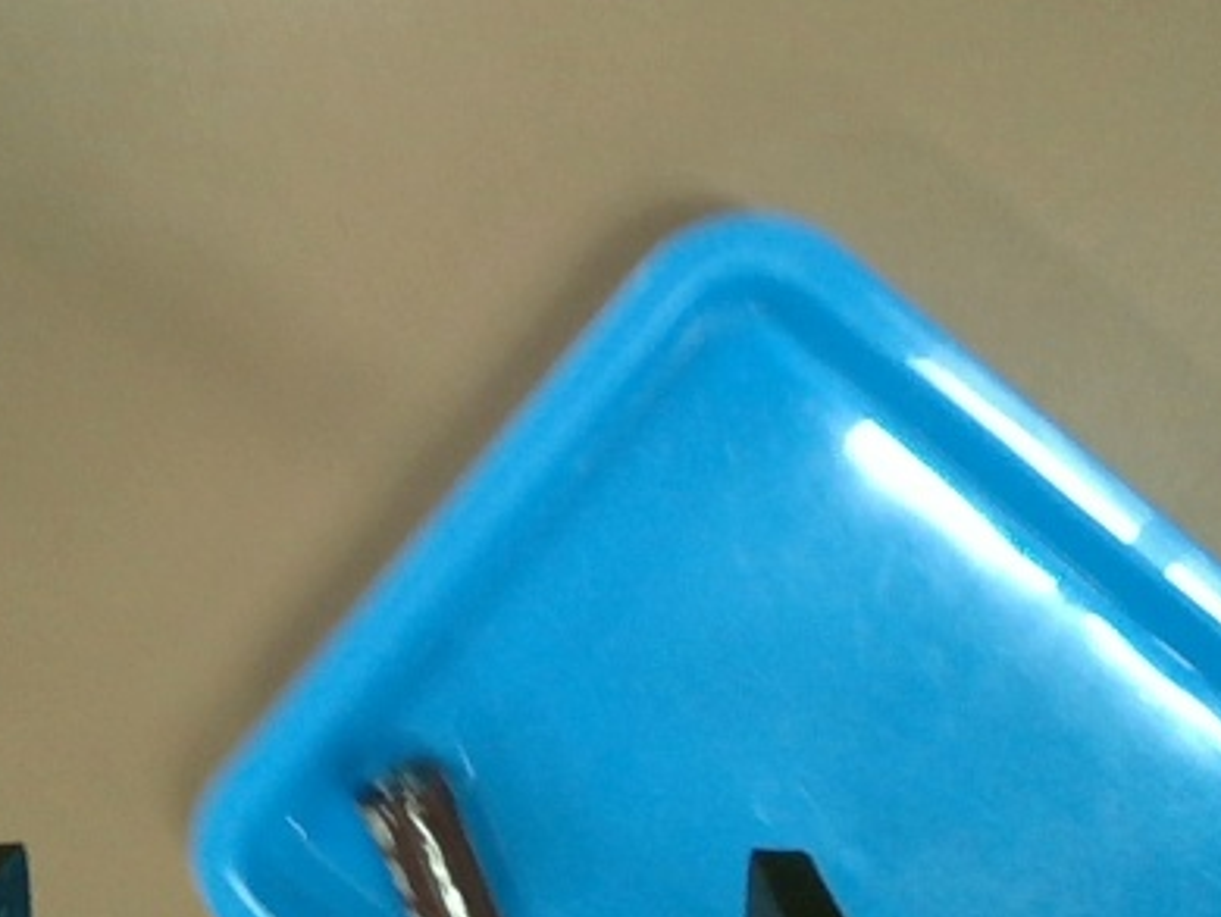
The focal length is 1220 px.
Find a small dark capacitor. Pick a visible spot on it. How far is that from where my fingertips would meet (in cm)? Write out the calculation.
Where the fingertips would meet: pixel (387, 913), depth ≈ 16.4 cm
Small dark capacitor: pixel (439, 874), depth ≈ 35.7 cm
Forward = object depth − fingertip depth = 35.7 − 16.4 = 19.3 cm
Right of the fingertips ≈ 0.3 cm
Down from the fingertips ≈ 6.2 cm
Distance = √(forward² + right² + down²) = √(19.3² + 0.3² + 6.2²) = 20.3 cm
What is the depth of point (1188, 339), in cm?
34.0
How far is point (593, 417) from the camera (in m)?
0.330
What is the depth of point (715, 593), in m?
0.359
